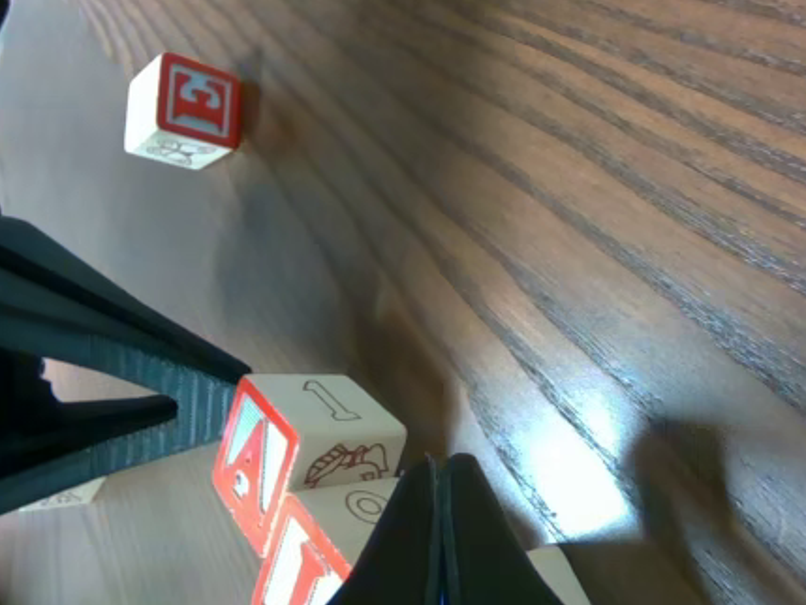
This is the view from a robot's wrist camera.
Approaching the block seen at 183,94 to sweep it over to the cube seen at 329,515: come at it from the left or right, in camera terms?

left

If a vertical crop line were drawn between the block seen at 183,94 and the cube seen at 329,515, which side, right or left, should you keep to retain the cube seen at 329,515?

right

